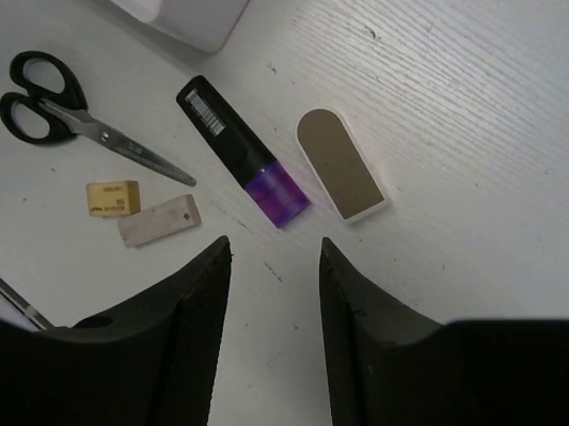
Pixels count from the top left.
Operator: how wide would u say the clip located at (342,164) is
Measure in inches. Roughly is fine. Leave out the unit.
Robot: 1
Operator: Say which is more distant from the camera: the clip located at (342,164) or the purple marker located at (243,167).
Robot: purple marker
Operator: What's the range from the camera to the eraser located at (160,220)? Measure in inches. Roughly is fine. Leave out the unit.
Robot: 11
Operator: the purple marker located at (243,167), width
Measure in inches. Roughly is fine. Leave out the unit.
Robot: 1
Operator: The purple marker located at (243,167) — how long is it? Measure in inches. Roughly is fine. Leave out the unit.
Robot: 4
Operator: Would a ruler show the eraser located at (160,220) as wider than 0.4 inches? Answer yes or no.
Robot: Yes
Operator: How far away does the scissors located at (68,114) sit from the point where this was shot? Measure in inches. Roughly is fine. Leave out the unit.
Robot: 11
